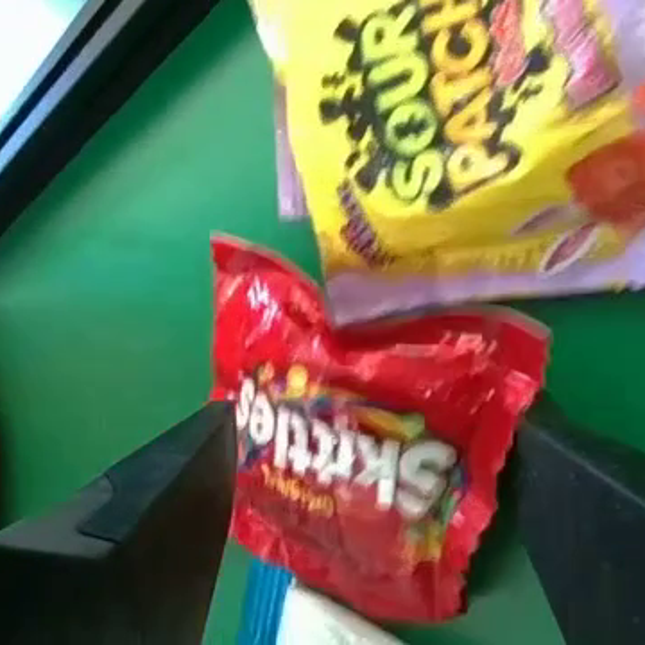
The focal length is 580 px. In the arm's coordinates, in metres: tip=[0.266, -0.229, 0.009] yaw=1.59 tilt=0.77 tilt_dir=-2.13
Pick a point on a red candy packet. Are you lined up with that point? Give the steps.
Red candy packet: at (364, 448)
Spot straight below the gripper: (378, 421)
Offset right in the picture ≈ -0.004 m
Offset up in the picture ≈ -0.006 m
Picture right, in the arm's axes = (cos(yaw), sin(yaw)) = (cos(1.59), sin(1.59)) = (-0.019, 1.000)
Picture up, in the arm's axes = (-sin(yaw), cos(yaw)) = (-1.000, -0.019)
Move = offset right × picture right + offset up × picture up = -0.004 × (-0.019, 1.000) + (-0.006) × (-1.000, -0.019) = (0.006, -0.004) m
Target = tip + move = (0.266, -0.229) + (0.006, -0.004) = (0.272, -0.233) m
Length of the move = √(0.006² + (-0.004)²) = 0.007 m
Lined up (within 0.02 m)? 0.007 < 0.02, so yes
